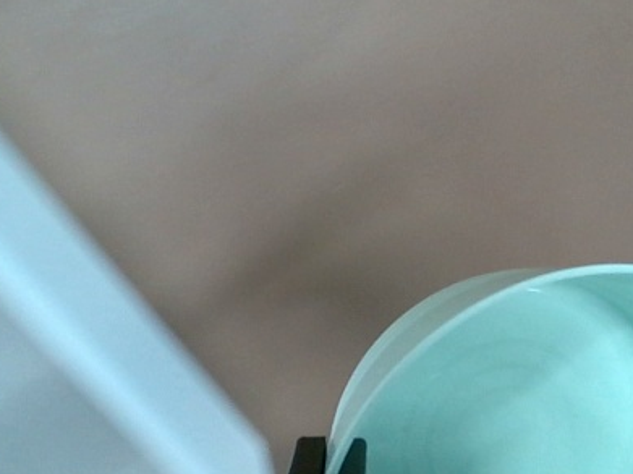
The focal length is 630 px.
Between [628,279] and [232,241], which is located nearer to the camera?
[628,279]

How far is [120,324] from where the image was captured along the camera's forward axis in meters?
0.30

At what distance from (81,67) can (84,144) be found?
0.04m

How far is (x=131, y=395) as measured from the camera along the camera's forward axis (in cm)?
25.1

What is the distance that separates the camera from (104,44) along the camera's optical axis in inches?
11.67

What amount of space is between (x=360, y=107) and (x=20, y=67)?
6.26 inches

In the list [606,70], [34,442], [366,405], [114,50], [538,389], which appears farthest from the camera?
[34,442]

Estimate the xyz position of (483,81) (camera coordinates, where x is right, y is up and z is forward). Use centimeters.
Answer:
(8.8, 8.2, 32.3)

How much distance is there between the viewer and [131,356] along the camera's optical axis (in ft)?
0.92

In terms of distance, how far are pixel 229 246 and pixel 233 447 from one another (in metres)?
0.10

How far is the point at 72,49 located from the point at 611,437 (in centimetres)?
27.3

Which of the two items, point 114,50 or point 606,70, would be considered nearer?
point 114,50

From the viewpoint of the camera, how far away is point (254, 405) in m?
0.37

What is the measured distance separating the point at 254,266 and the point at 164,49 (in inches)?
4.63

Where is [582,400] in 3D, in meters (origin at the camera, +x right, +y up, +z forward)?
(0.080, -0.049, 0.182)

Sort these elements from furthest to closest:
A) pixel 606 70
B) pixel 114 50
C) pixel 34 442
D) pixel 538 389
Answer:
pixel 34 442 > pixel 606 70 > pixel 114 50 > pixel 538 389

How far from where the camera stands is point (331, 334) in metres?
0.36

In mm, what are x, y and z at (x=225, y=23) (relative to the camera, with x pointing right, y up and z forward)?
(-42, 101, 299)

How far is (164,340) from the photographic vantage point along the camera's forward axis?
0.34 m

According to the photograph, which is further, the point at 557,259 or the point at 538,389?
the point at 557,259

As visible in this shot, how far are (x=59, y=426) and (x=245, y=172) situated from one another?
17.4 cm

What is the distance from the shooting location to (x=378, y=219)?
0.34 m

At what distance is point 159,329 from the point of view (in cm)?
34.3
